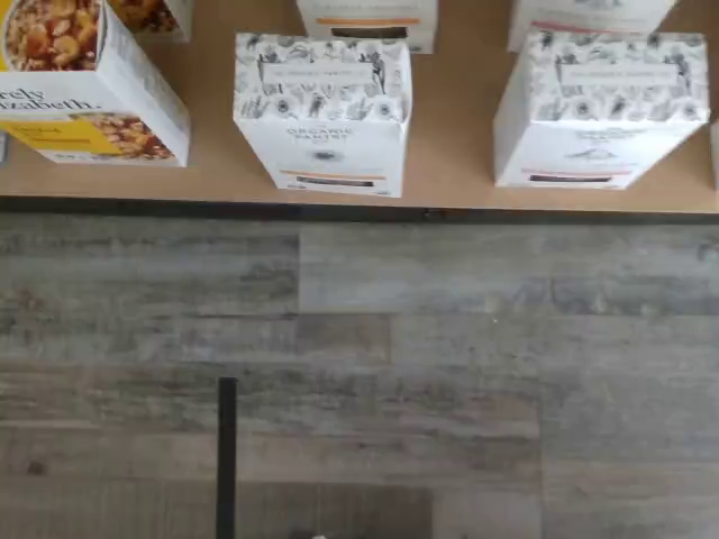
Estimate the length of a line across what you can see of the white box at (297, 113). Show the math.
True size ≈ 12.4 cm
Edges: (232, 110), (409, 120)
Size in the image = √((409 − 232)² + (120 − 110)²) = 177 px
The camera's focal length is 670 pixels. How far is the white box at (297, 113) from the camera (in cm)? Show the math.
Depth = focal length × true size ÷ size in the image = 670 × 12.4 ÷ 177 = 46.9 cm
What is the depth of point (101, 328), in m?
0.717
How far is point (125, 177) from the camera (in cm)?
66.2
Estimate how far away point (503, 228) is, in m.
0.714
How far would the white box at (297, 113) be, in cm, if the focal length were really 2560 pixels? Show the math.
Depth = focal length × true size ÷ size in the image = 2560 × 12.4 ÷ 177 = 179.3 cm
